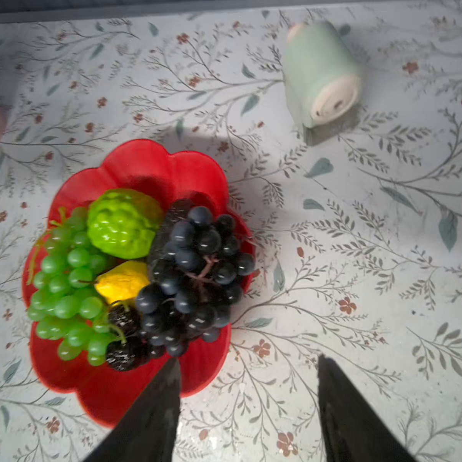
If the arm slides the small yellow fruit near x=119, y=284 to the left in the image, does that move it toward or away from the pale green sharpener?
Away from.
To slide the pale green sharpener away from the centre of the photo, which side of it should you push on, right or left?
Left.
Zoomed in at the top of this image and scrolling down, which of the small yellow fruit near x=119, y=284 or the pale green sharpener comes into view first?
The pale green sharpener.
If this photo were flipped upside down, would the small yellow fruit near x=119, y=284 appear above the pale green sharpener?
Yes.
